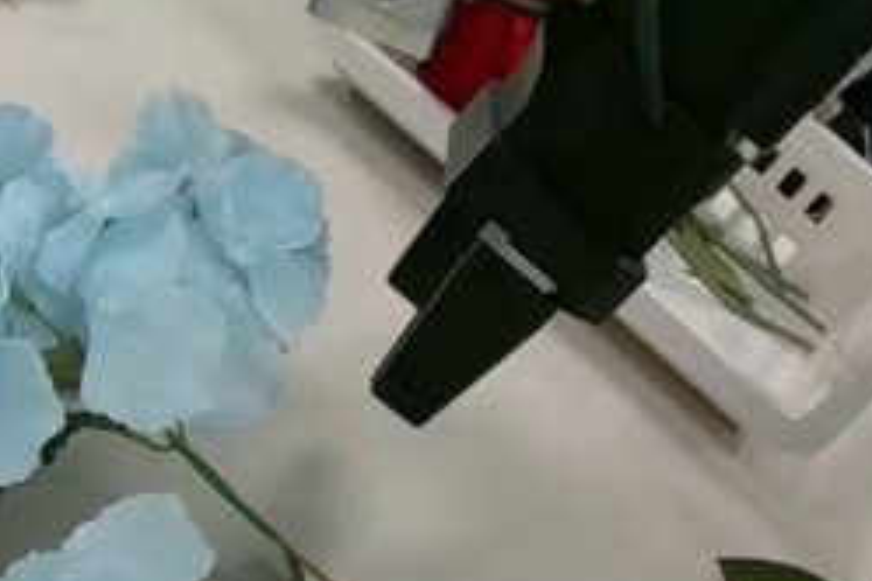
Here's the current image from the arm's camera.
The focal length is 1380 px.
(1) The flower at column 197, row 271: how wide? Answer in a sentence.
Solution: The physical width of the flower at column 197, row 271 comes out to 2.6 inches.
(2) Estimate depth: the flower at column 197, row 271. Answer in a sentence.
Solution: The image puts the flower at column 197, row 271 at a depth of 14.6 inches.
